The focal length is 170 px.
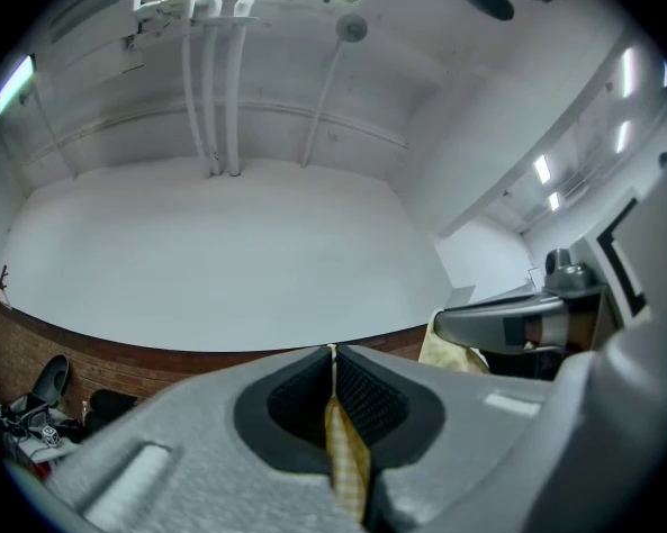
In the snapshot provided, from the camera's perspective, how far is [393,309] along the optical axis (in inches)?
46.01

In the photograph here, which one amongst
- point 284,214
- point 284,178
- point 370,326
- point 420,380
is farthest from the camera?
point 284,178

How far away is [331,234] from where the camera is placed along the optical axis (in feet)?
4.245

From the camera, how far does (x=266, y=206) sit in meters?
1.219

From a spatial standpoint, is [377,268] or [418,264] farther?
[418,264]

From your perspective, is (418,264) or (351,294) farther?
(418,264)

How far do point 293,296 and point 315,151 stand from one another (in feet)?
4.769

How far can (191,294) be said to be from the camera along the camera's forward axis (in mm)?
796

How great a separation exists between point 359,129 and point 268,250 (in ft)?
4.688

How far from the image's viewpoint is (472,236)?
2158 mm

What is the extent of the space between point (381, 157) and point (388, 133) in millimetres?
284

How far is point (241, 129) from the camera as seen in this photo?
1.174 metres

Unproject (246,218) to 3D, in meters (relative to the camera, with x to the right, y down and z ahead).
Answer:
(-0.622, -0.343, 1.120)

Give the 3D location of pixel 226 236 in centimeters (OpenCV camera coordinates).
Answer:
(-70.9, -19.7, 101.2)

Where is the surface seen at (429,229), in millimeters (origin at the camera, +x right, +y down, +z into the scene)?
(905, -346, 1464)

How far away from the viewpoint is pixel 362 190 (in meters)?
1.712

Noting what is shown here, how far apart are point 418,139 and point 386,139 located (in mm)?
358

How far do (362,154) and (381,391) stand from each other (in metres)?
2.031

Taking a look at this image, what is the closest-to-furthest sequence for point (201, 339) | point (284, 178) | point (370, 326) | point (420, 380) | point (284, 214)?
point (420, 380)
point (201, 339)
point (370, 326)
point (284, 214)
point (284, 178)

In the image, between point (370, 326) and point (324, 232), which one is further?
point (324, 232)

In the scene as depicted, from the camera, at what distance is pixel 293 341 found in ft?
2.884

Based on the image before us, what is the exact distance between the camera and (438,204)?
1367 millimetres

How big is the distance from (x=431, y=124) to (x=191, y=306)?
245.3cm
